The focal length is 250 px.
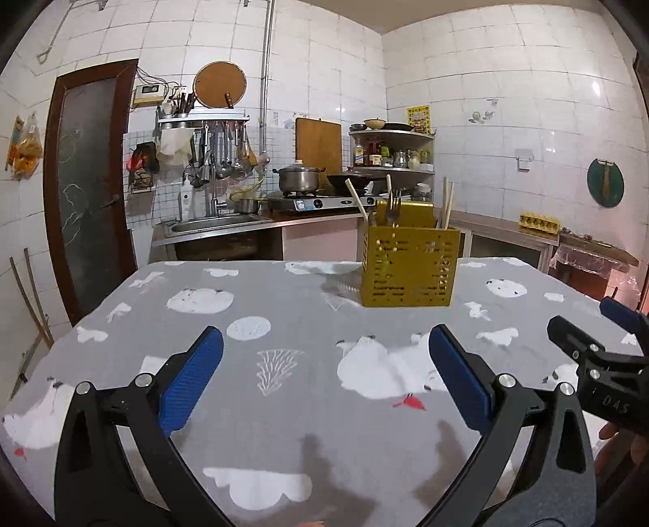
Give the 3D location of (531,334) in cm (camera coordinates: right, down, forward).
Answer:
(31.6, 11.6, 27.1)

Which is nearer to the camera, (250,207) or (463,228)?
(463,228)

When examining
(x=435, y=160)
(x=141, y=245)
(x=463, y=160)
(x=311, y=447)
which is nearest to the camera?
(x=311, y=447)

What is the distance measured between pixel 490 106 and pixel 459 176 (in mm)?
690

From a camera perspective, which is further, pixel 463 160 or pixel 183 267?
pixel 463 160

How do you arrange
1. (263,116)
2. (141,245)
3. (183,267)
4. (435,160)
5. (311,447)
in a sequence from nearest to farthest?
(311,447) < (183,267) < (141,245) < (263,116) < (435,160)

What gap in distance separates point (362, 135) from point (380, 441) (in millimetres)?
2193

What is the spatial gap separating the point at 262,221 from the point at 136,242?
874 millimetres

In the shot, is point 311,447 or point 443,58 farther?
point 443,58

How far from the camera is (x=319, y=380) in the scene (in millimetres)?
237

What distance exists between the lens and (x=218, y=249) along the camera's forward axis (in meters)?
1.095

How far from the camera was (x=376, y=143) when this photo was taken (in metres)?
1.962

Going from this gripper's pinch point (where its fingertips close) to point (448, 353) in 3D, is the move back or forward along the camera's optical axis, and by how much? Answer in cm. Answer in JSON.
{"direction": "back", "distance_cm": 4.2}

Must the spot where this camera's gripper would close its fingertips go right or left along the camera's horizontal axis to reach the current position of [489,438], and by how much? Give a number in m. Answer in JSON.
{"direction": "right", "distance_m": 0.042}

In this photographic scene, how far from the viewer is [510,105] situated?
123.0cm

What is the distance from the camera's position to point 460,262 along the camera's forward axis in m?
0.579

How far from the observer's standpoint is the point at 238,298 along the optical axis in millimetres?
402

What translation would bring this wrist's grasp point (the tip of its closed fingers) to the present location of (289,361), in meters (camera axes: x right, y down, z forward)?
(-0.039, 0.081, 0.134)

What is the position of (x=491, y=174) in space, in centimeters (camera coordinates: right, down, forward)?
(130.1, -65.4, 155.3)

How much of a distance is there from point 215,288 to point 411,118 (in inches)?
91.60

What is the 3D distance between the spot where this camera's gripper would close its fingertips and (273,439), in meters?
0.125

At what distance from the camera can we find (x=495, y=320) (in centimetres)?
32.4

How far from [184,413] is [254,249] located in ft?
3.949

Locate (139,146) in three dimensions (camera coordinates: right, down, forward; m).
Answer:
(-1.073, -0.652, 1.054)

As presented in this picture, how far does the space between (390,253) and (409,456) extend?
11.03 inches

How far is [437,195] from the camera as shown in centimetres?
200.0

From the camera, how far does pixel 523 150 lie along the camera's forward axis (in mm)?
1276
